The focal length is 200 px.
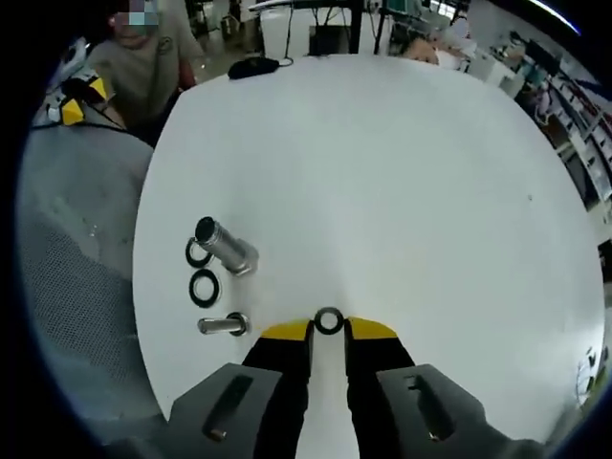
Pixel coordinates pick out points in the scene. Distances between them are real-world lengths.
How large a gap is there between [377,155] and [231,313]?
8.71 inches

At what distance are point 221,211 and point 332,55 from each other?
0.46 meters

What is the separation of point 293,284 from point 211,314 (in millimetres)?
81

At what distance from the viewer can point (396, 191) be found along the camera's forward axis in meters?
0.20

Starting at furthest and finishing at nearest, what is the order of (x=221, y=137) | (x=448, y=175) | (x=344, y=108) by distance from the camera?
(x=344, y=108) → (x=221, y=137) → (x=448, y=175)

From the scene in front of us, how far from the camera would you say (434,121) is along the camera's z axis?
0.26 meters

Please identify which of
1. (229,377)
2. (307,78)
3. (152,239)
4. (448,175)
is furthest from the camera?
(307,78)

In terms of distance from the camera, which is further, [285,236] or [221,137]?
[221,137]

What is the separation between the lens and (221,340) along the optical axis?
0.463ft

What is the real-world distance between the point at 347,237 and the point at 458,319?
0.453ft

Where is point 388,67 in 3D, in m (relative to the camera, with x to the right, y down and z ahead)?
(0.163, -0.384, 0.344)

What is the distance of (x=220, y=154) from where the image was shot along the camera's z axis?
223 millimetres

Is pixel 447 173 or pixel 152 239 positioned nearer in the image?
pixel 152 239

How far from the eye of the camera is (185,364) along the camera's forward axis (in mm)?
127

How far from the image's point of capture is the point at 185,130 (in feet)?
0.83

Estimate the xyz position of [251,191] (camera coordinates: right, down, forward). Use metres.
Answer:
(-0.070, -0.039, 0.199)

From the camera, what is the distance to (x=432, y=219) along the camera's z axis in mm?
187

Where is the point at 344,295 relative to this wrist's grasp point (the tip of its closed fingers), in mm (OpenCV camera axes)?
(9, 0, 31)

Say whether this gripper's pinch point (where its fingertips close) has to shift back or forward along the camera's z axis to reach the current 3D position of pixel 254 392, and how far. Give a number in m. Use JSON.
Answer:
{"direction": "back", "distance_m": 0.084}

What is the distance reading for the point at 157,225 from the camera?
0.606 ft

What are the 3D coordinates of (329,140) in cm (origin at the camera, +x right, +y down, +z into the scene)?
(1.1, -10.7, 22.7)

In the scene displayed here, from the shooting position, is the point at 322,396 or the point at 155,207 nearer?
the point at 322,396

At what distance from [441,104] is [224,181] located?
400 mm

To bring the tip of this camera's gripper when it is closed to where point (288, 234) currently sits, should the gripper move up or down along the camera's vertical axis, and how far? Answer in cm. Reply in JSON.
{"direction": "up", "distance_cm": 5.0}

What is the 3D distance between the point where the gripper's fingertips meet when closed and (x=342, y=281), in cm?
3.9

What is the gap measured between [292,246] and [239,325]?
3.23 inches

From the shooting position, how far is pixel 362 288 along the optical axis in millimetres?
161
